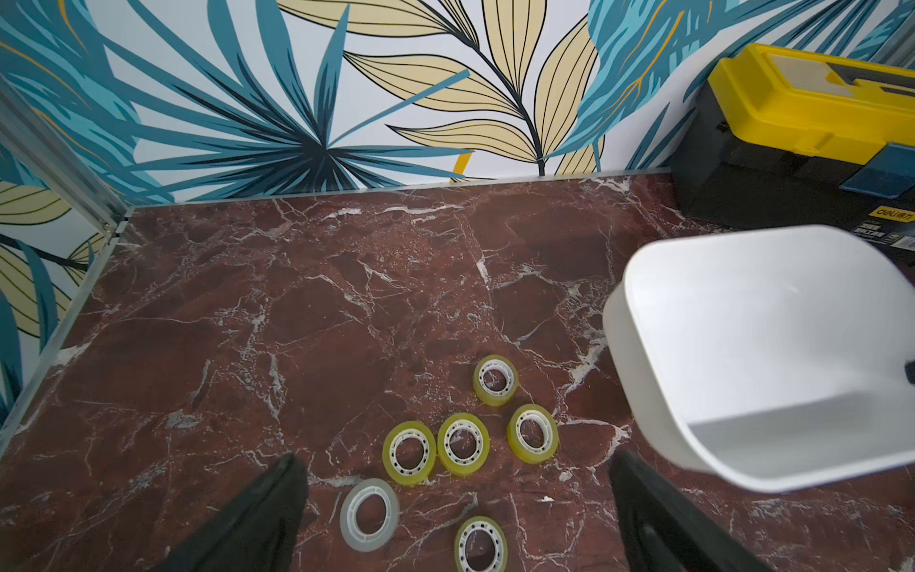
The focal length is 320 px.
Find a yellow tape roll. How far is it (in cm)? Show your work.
Location: (465, 422)
Opposite edges: (437, 444), (489, 444)
Size in the image = 489 - 437 = 52 px
Actual size ≈ 4.7 cm
Distance = focal length · actual size / size in the image = 320 · 4.7 / 52 = 28.9 cm
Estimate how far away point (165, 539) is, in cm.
25.6
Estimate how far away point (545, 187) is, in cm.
52.5
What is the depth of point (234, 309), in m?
0.371
